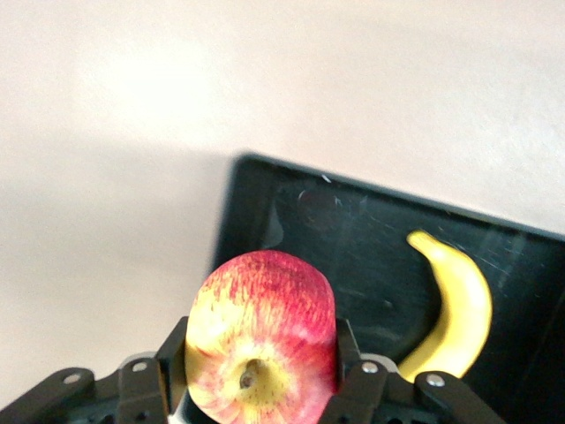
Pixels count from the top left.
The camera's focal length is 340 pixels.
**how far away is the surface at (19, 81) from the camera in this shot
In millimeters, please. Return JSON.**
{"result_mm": 369}

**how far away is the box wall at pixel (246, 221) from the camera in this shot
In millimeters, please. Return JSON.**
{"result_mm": 316}

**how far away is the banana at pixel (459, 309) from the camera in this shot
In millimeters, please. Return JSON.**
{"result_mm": 299}

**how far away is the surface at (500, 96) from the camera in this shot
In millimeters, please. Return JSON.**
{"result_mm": 296}

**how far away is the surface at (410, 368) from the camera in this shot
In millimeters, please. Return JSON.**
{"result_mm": 328}

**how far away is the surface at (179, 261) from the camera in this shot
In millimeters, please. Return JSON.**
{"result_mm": 376}

